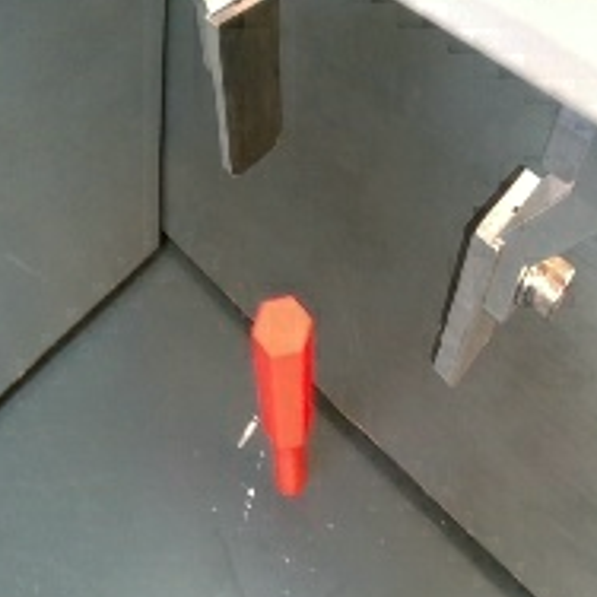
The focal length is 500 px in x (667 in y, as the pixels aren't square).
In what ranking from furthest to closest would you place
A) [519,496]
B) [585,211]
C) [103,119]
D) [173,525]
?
1. [103,119]
2. [173,525]
3. [519,496]
4. [585,211]

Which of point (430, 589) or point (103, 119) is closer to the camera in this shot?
point (430, 589)

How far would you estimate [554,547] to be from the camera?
0.218 m

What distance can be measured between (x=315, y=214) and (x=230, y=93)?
0.132 m

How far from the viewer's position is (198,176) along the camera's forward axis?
329mm

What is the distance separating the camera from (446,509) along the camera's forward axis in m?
0.242

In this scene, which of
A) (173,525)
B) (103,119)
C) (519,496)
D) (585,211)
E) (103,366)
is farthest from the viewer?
(103,119)

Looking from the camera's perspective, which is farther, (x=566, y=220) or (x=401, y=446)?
(x=401, y=446)

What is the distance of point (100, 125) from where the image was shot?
0.319 metres

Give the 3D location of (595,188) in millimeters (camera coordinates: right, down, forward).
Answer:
(54, -15, 89)

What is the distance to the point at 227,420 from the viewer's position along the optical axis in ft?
0.923

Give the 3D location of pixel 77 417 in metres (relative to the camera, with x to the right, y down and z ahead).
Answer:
(-0.126, 0.051, 0.284)

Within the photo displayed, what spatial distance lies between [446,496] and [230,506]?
0.110 m

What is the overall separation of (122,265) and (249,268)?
87mm

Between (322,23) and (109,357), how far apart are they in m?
0.193

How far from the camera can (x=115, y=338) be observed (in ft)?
1.020

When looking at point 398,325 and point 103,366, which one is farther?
point 103,366

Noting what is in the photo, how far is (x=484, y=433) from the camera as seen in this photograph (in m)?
0.234

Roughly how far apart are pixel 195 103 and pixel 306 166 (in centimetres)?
9.2

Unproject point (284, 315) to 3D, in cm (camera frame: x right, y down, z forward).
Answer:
(-0.5, 0.5, 18.8)

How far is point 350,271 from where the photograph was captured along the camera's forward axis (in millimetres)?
272

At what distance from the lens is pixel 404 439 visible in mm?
254

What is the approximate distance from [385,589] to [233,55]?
0.625 ft
